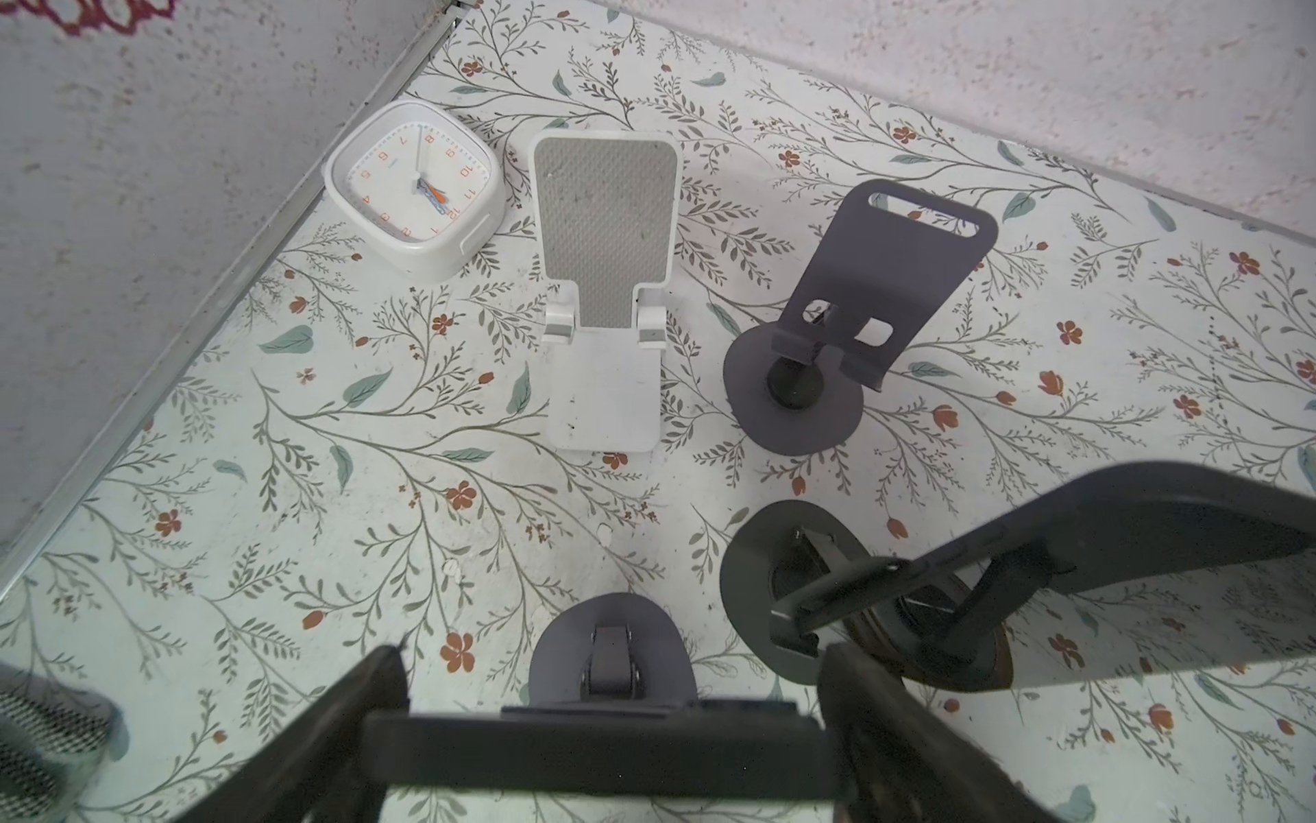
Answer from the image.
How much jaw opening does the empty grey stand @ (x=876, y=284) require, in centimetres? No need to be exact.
6 centimetres

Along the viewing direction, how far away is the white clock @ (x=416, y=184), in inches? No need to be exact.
11 inches

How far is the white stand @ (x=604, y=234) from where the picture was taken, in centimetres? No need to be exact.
21 centimetres

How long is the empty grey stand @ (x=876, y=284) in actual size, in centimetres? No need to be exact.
14 centimetres

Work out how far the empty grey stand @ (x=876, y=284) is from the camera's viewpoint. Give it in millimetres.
201 millimetres

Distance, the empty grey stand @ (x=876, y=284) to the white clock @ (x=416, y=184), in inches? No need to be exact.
11 inches

